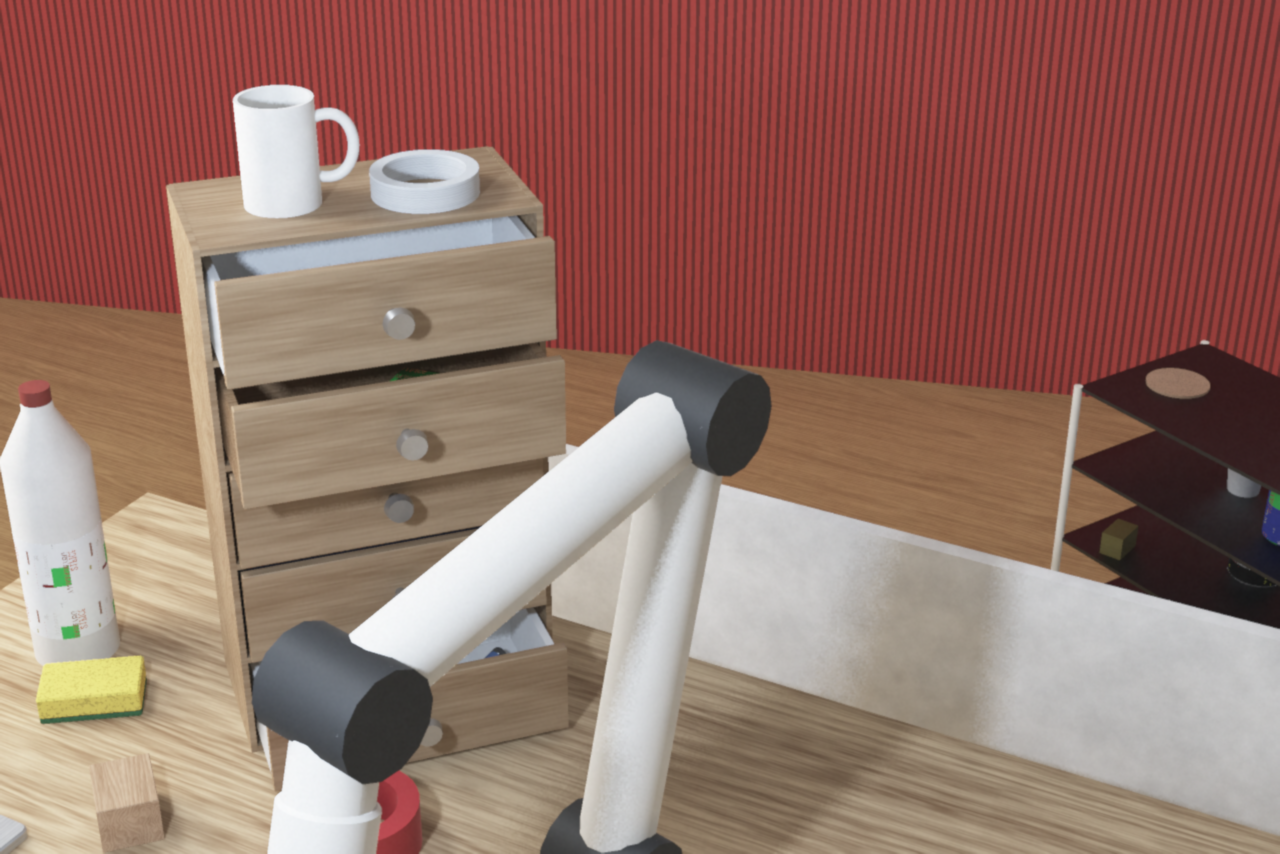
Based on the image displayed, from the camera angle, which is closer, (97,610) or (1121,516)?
(97,610)

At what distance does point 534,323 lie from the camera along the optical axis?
1657 mm

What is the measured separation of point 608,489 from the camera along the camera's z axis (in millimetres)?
1343

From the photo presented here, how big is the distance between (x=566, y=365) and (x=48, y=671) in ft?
8.38

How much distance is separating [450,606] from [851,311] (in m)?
3.09

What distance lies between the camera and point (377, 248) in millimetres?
1754

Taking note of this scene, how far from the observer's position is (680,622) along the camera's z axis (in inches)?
57.10

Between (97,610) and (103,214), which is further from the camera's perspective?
(103,214)

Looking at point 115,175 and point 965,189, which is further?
point 115,175

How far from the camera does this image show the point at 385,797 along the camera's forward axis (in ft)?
5.68

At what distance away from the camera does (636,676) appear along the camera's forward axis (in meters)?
1.46

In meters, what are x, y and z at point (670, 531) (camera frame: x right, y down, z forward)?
(0.023, 0.080, 1.423)

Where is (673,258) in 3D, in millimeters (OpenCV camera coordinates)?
(77, -388, 4298)

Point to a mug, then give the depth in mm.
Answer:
(285, 150), 1622 mm

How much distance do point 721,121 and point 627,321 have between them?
0.55 meters

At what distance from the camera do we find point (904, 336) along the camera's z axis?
4.28 meters

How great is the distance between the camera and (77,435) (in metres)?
1.88

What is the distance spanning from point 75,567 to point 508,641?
0.45 metres

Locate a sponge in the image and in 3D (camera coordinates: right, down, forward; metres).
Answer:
(92,690), at (-0.549, 0.264, 1.872)
